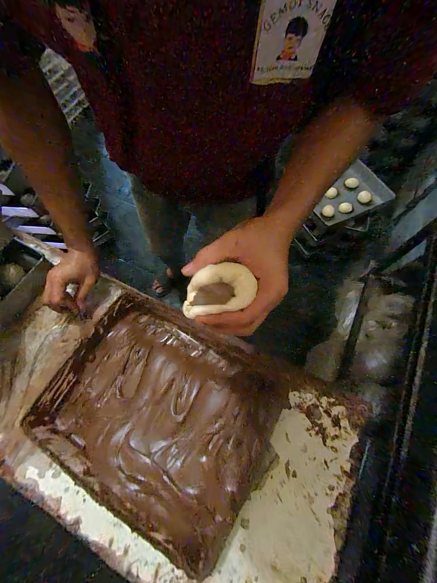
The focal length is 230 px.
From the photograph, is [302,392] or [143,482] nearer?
[143,482]

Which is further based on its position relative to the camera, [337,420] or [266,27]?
[337,420]

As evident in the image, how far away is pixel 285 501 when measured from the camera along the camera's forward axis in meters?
0.374

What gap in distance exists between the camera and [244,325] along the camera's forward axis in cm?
22.5

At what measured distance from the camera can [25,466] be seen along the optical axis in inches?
15.85

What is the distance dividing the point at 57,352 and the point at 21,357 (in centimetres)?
7.3

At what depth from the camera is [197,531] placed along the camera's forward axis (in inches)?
12.75

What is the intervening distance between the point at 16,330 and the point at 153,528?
46.0 cm

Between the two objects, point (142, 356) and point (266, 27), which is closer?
point (266, 27)

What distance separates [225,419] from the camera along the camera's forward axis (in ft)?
1.321

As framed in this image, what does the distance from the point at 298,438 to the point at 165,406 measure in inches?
9.49

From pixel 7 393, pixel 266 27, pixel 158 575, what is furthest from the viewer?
pixel 7 393

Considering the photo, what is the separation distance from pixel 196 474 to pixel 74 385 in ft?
0.884

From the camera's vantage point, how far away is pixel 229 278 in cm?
22.6

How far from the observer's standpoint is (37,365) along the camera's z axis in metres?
0.473

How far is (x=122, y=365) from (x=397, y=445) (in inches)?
19.00

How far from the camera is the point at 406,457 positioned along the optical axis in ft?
1.176

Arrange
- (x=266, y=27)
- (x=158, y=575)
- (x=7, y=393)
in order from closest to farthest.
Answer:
(x=266, y=27) → (x=158, y=575) → (x=7, y=393)

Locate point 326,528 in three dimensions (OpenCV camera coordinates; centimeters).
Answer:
(16.6, 36.4, 35.9)

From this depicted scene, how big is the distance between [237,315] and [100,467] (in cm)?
35.8

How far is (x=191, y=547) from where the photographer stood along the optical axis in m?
0.314

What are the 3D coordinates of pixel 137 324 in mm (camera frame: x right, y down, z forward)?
(-169, 70, 487)

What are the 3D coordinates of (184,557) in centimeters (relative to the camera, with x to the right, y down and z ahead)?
(-4.4, 35.0, 30.8)
